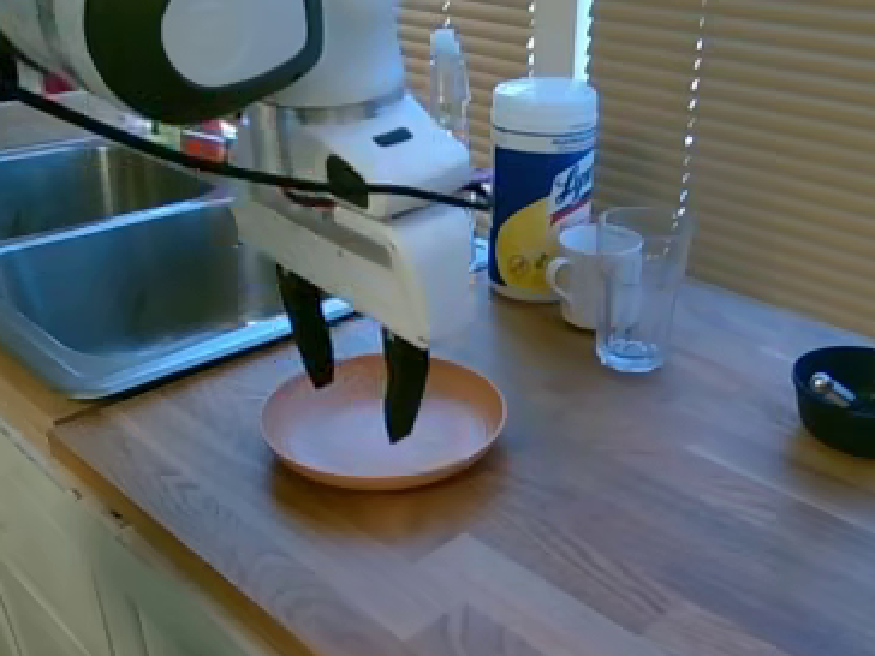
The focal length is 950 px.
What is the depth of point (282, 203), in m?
0.575
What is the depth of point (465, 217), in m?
0.503
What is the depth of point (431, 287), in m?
0.498
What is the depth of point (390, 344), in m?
0.560
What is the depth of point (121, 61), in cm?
39.4
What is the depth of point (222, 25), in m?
0.402
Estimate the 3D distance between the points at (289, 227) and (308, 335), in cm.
8.6
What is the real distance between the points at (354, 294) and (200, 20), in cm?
18.7
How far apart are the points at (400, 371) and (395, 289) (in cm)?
6.7
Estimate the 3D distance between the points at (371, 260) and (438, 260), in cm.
4.8
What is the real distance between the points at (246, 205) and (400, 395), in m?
0.159
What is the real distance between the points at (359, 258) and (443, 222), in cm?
6.2
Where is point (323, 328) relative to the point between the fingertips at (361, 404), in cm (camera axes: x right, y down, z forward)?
-2.6, -5.2, -0.1
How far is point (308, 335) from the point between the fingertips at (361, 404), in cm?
5.9
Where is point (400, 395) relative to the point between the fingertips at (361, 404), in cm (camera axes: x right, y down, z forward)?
3.1, -0.4, -6.0
